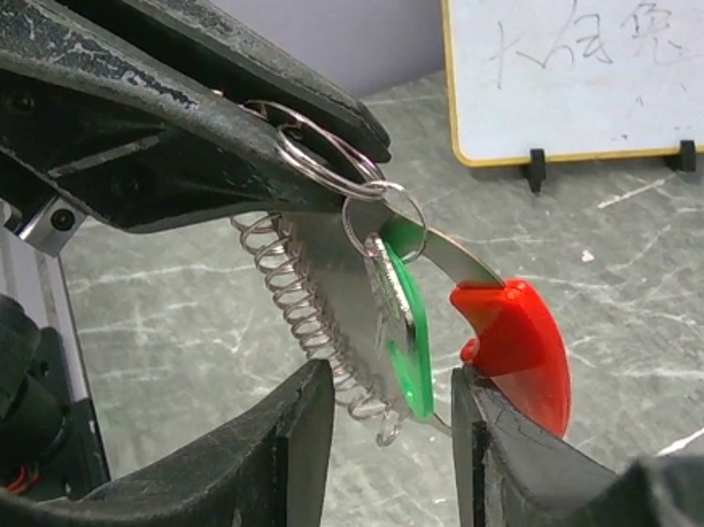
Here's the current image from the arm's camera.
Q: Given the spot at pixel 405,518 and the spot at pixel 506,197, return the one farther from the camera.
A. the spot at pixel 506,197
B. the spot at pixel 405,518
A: A
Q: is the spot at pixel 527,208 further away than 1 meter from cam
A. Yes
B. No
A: B
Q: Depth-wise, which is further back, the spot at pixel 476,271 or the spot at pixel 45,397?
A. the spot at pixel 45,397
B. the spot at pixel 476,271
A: A
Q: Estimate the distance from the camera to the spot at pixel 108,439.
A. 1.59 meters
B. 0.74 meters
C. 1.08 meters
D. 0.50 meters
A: D
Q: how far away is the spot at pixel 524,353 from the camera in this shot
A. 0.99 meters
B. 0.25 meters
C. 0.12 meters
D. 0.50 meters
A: C
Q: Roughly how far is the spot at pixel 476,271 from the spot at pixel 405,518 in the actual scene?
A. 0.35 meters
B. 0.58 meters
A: A
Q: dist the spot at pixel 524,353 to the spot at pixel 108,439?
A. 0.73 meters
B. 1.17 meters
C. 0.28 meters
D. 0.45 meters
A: D
